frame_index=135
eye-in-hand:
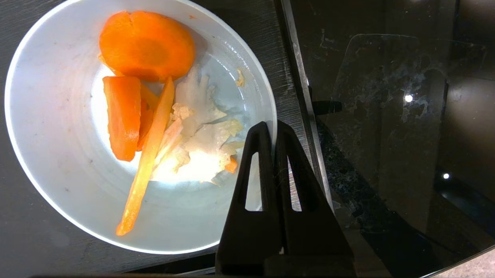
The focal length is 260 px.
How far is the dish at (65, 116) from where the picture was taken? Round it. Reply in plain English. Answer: The dish at (65, 116) appears at a camera distance of 14 centimetres.
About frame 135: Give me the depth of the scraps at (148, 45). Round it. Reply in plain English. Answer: The camera sees the scraps at (148, 45) at a depth of 13 centimetres.
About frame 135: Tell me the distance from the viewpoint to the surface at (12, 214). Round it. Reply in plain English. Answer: The surface at (12, 214) sits 19 centimetres from the camera.
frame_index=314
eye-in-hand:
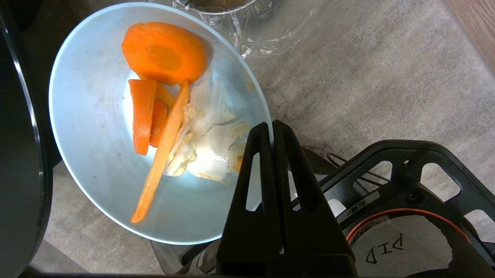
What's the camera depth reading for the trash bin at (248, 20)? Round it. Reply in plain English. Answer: The trash bin at (248, 20) sits 64 centimetres from the camera.
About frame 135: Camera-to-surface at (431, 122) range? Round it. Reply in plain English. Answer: In camera coordinates, the surface at (431, 122) has a depth of 16 centimetres.
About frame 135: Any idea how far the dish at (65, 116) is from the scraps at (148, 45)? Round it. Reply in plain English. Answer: The direct distance between the dish at (65, 116) and the scraps at (148, 45) works out to 6 centimetres.
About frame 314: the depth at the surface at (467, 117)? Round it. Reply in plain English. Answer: From the lens, the surface at (467, 117) is about 67 centimetres away.
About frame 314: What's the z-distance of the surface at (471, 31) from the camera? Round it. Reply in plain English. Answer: The surface at (471, 31) sits 60 centimetres from the camera.
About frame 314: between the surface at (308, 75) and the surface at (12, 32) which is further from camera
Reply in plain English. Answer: From the camera's viewpoint, the farther of the surface at (308, 75) and the surface at (12, 32) is the surface at (308, 75).
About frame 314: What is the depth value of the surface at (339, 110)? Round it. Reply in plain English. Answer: The depth of the surface at (339, 110) is 70 centimetres.
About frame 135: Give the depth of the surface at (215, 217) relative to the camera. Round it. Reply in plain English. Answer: By my estimate, the surface at (215, 217) is 15 centimetres from the camera.
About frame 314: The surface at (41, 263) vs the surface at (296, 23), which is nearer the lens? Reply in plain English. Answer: Of the surface at (41, 263) and the surface at (296, 23), the camera is closer to the surface at (296, 23).
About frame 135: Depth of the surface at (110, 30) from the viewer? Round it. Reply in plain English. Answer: Looking through the camera, the surface at (110, 30) is about 13 centimetres away.
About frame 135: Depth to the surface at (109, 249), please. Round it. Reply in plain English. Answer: The camera's distance to the surface at (109, 249) comes out to 19 centimetres.
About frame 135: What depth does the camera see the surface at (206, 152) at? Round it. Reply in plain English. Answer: In camera coordinates, the surface at (206, 152) has a depth of 16 centimetres.
